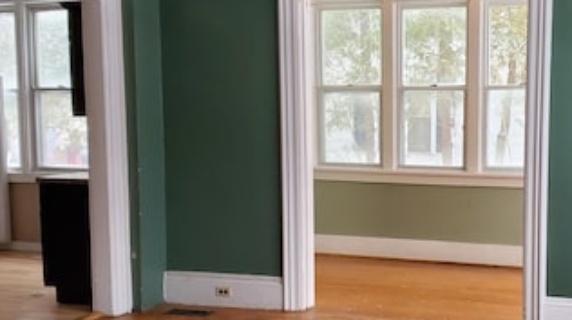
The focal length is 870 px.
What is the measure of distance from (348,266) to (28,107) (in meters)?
3.29

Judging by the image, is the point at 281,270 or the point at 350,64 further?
the point at 350,64

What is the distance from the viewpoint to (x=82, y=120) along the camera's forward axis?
8.05 metres

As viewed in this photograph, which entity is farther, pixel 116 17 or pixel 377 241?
pixel 377 241

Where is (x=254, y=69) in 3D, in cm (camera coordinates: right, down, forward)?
(-20, -58, 565)

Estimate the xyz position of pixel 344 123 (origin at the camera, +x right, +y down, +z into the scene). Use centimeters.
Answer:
(52, -32, 766)

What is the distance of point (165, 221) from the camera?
5.96 meters

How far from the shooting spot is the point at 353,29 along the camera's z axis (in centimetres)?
751

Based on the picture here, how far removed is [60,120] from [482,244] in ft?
12.9

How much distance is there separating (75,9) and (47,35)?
8.15ft

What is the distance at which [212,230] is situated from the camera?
19.2 feet

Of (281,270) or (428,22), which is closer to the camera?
(281,270)

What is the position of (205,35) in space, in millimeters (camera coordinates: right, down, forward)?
(-511, -805, 5762)

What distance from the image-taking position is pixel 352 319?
17.8 feet

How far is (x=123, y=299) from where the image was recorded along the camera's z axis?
5.74 m

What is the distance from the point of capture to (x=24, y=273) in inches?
280

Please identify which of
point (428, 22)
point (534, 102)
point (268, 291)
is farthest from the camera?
point (428, 22)

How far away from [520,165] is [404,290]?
1.56 meters

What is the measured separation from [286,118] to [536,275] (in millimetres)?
1830

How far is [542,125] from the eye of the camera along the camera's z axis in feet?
15.9

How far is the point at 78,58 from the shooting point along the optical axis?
5868 mm

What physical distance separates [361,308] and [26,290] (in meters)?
2.49

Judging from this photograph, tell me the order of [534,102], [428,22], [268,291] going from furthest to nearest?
1. [428,22]
2. [268,291]
3. [534,102]
